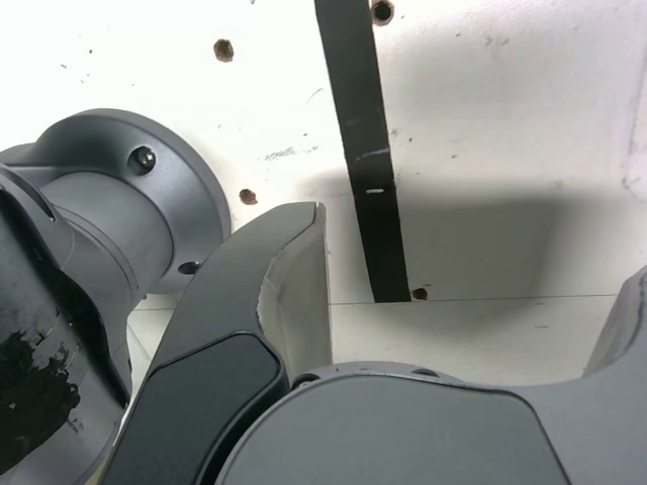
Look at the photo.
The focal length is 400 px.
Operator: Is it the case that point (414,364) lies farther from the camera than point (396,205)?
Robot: Yes
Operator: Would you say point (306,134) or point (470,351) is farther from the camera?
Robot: Point (470,351)
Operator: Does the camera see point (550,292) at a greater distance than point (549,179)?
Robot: Yes
